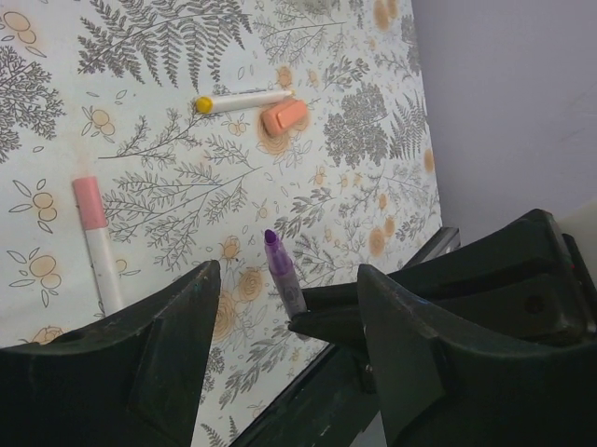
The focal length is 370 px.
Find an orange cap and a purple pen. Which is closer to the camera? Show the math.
Orange cap: pixel (284, 117), depth ≈ 32.3 cm
Purple pen: pixel (284, 271), depth ≈ 16.0 cm
Comparison: 16.0 < 32.3
Answer: purple pen
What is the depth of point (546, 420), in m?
0.045
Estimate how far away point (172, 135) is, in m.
0.261
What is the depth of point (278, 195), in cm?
34.2
